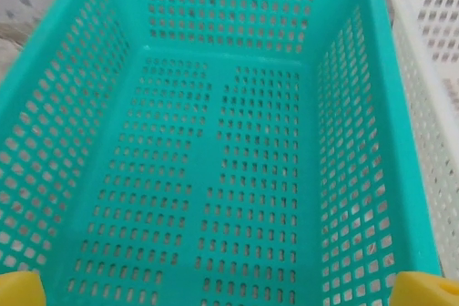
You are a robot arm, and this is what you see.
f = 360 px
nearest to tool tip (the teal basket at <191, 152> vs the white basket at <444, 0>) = teal basket
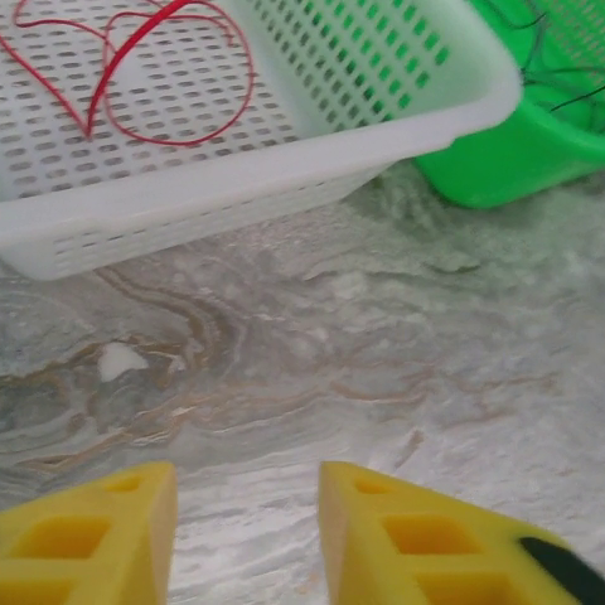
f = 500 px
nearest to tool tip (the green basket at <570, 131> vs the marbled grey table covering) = marbled grey table covering
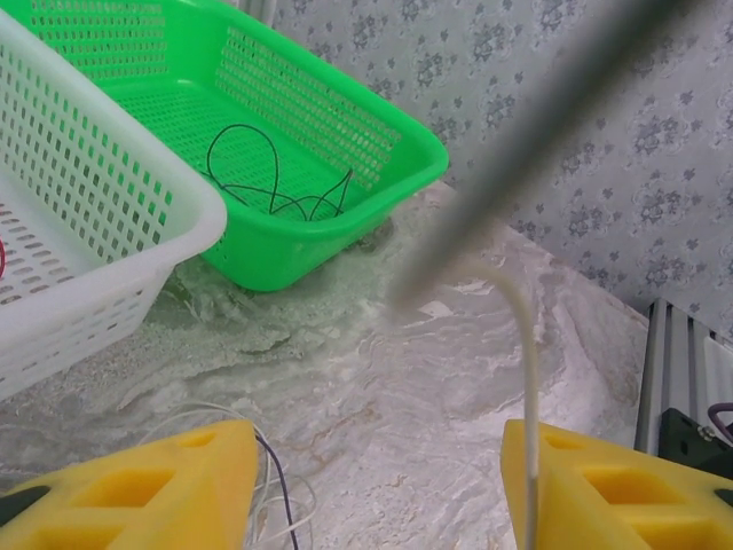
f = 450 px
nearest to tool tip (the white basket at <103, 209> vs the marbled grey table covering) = marbled grey table covering
